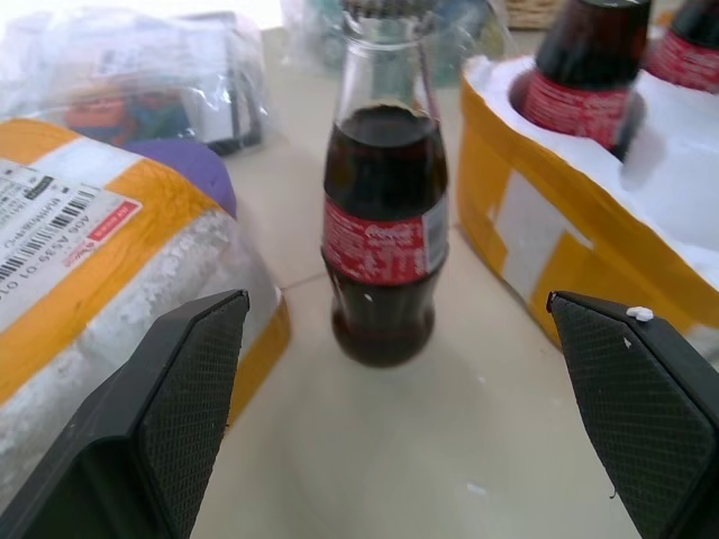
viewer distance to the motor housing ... Not in the image
pixel (x=669, y=313) depth ... 161 mm
pixel (x=476, y=170) camera depth ... 248 mm
